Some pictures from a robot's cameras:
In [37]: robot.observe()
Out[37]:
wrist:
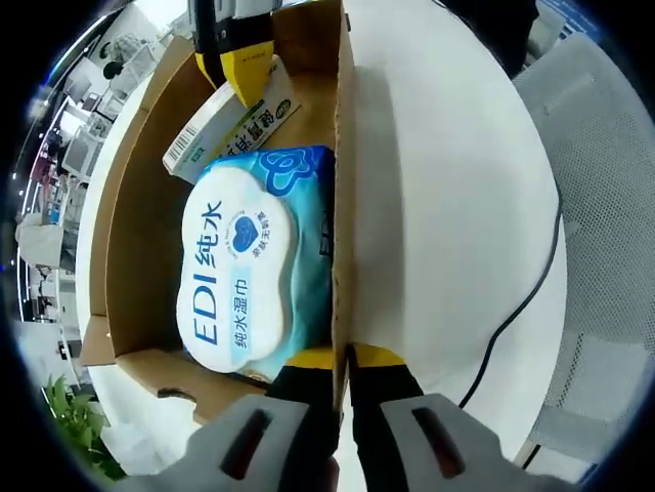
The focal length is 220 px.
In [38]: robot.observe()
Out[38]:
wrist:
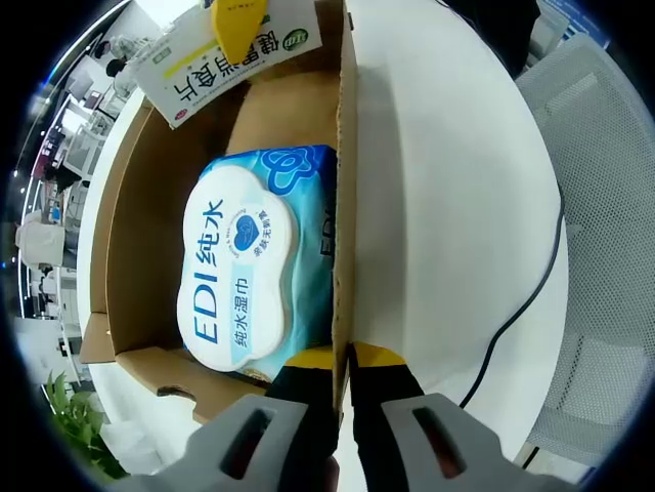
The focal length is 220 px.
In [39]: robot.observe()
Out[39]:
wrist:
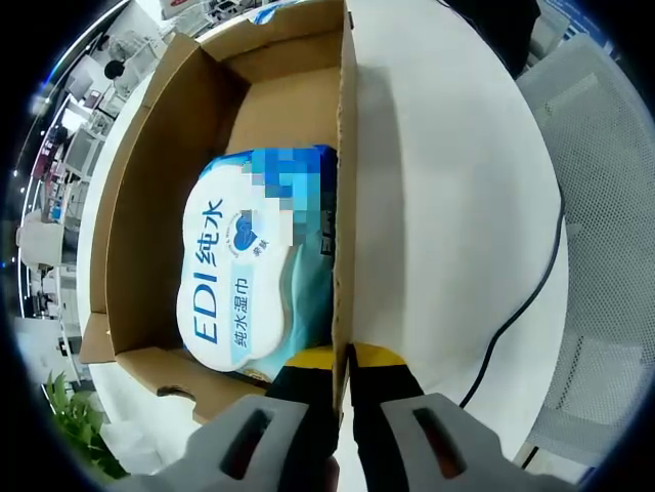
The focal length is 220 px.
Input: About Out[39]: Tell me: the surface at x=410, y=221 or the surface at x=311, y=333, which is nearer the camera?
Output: The surface at x=311, y=333.
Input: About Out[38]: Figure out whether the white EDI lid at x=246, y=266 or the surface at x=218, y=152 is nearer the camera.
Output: The white EDI lid at x=246, y=266.
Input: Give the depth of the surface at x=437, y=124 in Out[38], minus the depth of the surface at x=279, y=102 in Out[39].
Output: -2.7 cm.
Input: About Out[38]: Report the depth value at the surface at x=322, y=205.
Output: Approx. 10.1 cm.
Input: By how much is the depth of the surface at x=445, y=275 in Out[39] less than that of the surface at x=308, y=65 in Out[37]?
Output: 2.8 cm.
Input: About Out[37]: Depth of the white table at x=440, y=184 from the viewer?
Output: Approx. 14.0 cm.
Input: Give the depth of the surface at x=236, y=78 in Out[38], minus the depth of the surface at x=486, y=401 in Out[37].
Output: -2.4 cm.
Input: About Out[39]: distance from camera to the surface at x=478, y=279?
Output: Approx. 12.7 cm.
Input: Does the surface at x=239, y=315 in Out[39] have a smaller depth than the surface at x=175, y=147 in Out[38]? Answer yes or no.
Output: Yes.
